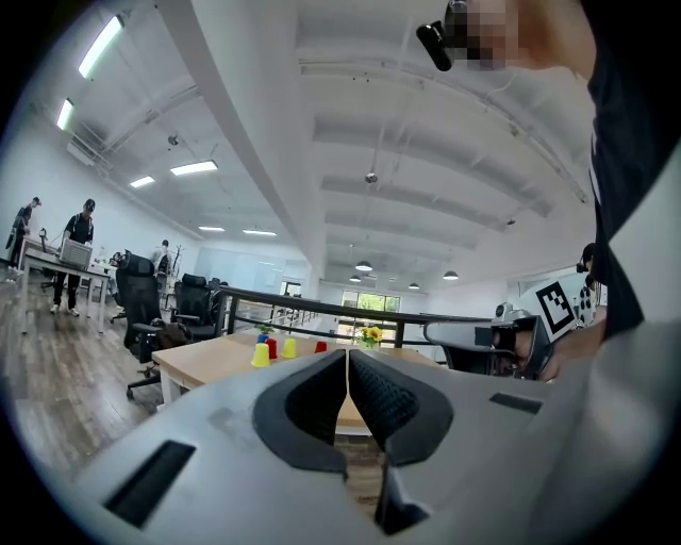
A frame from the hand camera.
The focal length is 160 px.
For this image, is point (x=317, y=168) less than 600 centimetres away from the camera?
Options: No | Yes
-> Yes
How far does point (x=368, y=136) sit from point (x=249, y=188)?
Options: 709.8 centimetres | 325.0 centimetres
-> 325.0 centimetres
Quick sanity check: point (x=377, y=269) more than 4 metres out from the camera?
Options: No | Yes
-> Yes
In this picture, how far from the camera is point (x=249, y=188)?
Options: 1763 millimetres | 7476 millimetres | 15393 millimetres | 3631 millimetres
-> 3631 millimetres
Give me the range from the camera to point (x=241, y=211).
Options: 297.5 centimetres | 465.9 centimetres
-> 465.9 centimetres
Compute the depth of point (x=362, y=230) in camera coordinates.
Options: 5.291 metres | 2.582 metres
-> 5.291 metres
